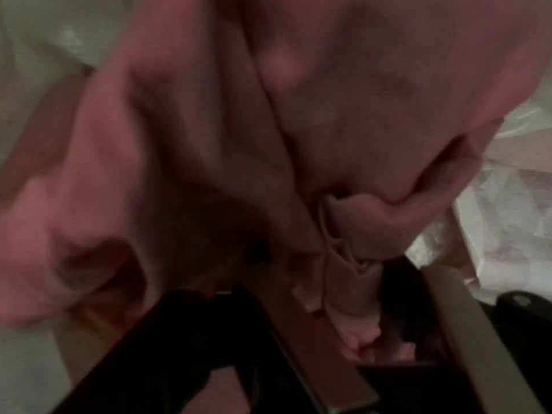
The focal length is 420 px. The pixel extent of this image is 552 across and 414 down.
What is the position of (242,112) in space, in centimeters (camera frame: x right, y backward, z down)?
(-0.8, -10.3, -2.3)

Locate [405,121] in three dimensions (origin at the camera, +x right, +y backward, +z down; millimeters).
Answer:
(33, -109, -22)

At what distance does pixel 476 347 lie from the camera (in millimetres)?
95

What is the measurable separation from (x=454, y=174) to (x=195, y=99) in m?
0.070

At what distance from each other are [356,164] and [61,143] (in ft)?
0.273

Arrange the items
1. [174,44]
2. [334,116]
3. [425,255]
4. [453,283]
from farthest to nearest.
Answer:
[425,255], [453,283], [334,116], [174,44]

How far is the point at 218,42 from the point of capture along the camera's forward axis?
9.5 cm

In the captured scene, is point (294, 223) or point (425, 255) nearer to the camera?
point (294, 223)

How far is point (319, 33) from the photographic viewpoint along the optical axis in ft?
0.318

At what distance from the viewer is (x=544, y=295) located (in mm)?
182

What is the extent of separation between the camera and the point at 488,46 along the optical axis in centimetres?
10.5

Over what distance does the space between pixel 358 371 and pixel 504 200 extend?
0.421 feet

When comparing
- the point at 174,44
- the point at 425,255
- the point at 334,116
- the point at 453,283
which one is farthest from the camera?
the point at 425,255

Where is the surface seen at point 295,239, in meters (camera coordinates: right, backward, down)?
(0.005, -0.116, 0.009)

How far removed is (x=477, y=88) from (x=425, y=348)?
78mm

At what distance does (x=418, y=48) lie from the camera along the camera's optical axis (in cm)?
10.2

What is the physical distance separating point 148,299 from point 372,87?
0.085 metres

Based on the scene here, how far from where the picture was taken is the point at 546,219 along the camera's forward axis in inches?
7.24

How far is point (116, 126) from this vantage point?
91 mm

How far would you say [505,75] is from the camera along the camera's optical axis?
110mm

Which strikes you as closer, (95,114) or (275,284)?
(95,114)

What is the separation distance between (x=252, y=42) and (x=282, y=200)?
40 mm

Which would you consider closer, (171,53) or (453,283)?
(171,53)
